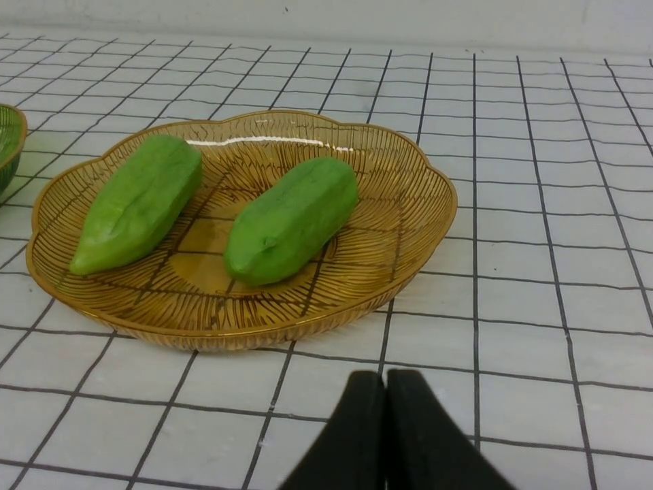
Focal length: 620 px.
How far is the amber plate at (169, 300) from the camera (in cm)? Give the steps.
Actual size ≈ 24.0 cm
Edge pixels: (26, 259), (457, 204)
Size in the image = √((457 - 26)² + (259 - 204)²) = 434 px
Distance from the camera = focal length × actual size / size in the image = 620 × 24.0 / 434 = 34.3 cm
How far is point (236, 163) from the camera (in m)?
0.461
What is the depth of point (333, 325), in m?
0.306
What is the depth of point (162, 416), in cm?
29.0
